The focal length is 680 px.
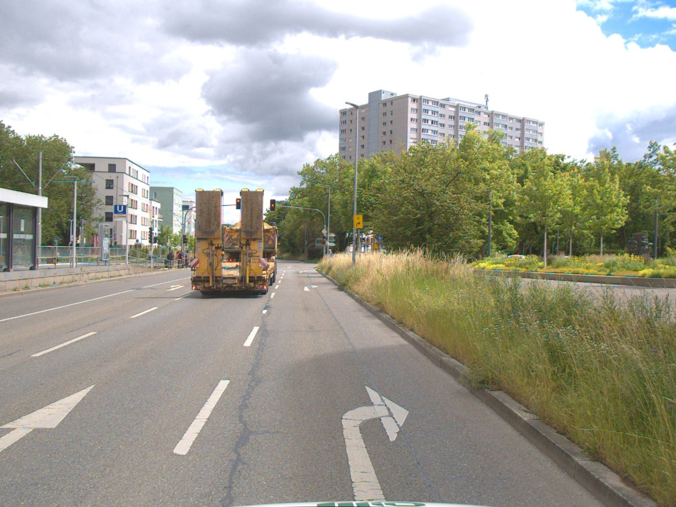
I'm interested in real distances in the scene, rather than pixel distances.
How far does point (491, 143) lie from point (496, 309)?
180 feet

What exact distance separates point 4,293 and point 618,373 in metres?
22.0

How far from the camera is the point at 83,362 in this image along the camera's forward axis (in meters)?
9.55

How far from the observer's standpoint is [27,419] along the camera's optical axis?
6190 mm

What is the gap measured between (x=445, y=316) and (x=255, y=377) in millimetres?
3714

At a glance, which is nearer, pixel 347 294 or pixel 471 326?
pixel 471 326

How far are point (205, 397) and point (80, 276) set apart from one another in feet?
88.2

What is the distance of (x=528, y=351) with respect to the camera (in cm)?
707

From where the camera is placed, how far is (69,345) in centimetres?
1117

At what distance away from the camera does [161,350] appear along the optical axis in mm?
10729

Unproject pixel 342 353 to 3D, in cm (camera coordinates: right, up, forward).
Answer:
(6, -146, 1045)

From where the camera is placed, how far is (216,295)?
24559 millimetres

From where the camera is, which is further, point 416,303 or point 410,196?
point 410,196

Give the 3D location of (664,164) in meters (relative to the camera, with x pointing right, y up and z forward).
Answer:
(13.11, 3.38, 27.39)

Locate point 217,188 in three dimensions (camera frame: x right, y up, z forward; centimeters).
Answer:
(-397, 204, 2253)

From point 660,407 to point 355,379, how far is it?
423cm

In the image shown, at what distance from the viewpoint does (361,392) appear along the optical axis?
750cm

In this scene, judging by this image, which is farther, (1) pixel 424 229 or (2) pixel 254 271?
(1) pixel 424 229

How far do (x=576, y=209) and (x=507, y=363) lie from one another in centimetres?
4151

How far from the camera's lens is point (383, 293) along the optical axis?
16.2 m

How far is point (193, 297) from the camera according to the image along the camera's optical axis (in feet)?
76.5

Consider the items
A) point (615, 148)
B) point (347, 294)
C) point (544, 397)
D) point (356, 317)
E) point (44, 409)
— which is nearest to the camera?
point (544, 397)

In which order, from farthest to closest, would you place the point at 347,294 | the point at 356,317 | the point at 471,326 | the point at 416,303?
the point at 347,294, the point at 356,317, the point at 416,303, the point at 471,326
